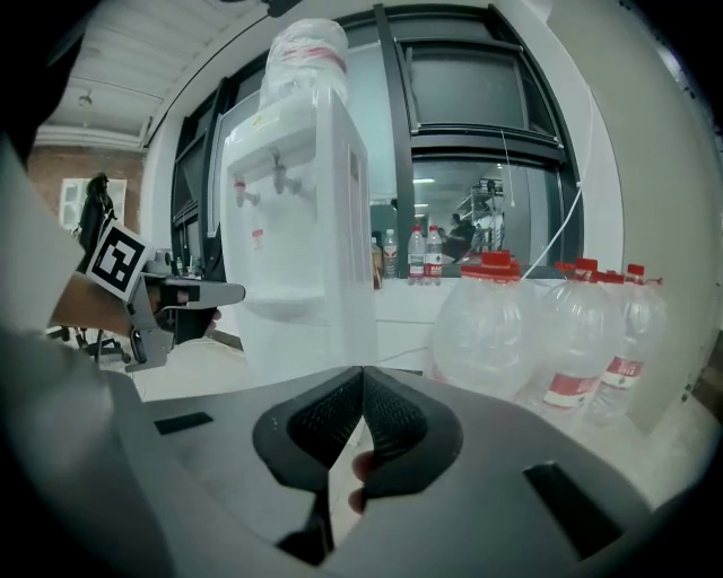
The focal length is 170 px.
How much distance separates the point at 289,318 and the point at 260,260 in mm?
148

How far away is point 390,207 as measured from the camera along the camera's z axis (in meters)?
0.805

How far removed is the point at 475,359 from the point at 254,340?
0.474 metres

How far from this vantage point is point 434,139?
0.623m

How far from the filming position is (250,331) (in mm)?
351

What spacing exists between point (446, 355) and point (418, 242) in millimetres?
413

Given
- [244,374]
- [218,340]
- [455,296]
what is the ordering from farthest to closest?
[218,340]
[244,374]
[455,296]

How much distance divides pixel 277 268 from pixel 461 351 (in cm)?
40.1

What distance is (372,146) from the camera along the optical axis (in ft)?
2.498

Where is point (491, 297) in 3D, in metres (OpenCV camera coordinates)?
(0.231, 0.027, 0.265)

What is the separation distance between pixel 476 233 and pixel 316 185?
2.813 feet

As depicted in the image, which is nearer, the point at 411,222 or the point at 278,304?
the point at 278,304

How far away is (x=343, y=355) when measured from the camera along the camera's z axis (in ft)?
0.989

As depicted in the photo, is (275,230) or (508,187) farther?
(508,187)

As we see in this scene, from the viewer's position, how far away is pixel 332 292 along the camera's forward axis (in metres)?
0.279

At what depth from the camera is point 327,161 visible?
23.7cm

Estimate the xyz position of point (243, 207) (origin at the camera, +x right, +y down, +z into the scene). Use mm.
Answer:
(-274, -172, 323)

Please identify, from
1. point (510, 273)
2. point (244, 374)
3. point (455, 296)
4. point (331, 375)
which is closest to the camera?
point (331, 375)

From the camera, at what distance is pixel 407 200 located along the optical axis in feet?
2.295

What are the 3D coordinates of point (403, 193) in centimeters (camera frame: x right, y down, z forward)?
(17.8, -39.6, 69.7)

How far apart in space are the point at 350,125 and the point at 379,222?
529 millimetres

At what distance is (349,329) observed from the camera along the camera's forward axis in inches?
12.66
